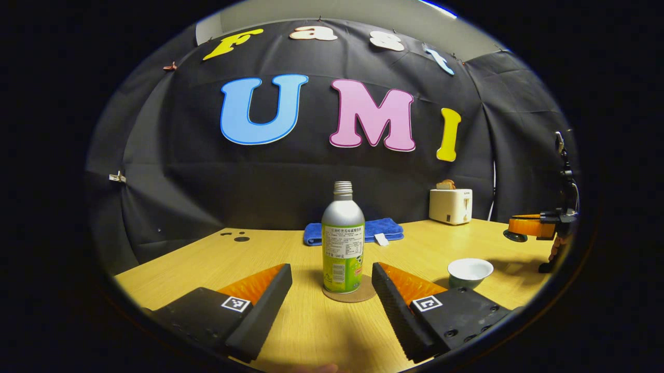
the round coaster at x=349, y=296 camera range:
7.6 in
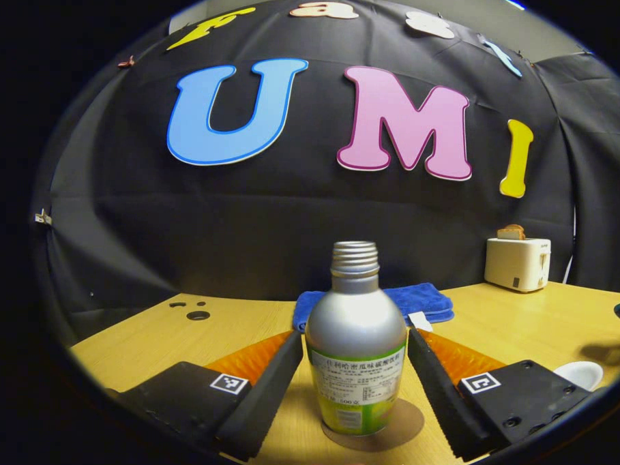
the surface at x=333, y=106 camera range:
14.2 in
